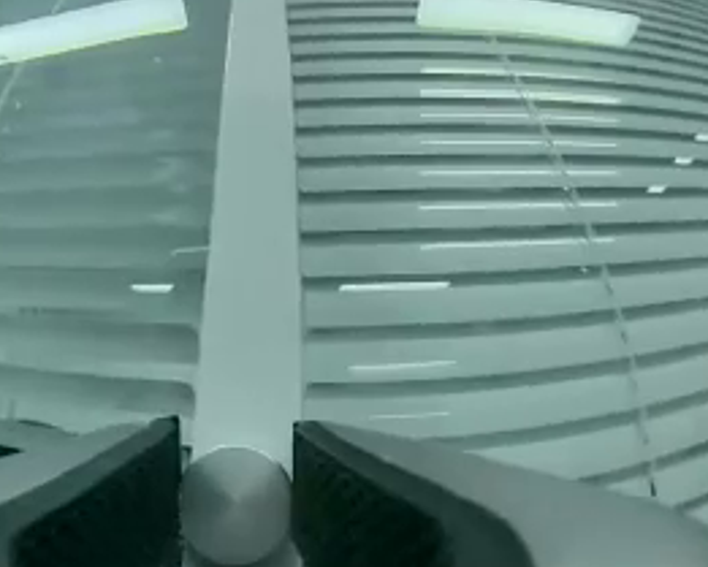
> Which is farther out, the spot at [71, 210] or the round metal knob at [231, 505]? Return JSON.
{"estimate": "spot at [71, 210]"}
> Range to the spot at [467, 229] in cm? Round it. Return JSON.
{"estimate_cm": 19}
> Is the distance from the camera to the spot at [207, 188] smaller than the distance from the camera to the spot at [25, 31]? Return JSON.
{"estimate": true}
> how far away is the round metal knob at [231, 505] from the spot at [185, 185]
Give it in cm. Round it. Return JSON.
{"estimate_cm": 14}
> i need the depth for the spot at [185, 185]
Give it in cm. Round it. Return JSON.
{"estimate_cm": 18}
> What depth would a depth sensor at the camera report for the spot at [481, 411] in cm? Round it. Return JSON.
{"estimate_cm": 16}
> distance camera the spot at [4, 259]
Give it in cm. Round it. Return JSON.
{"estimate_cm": 15}
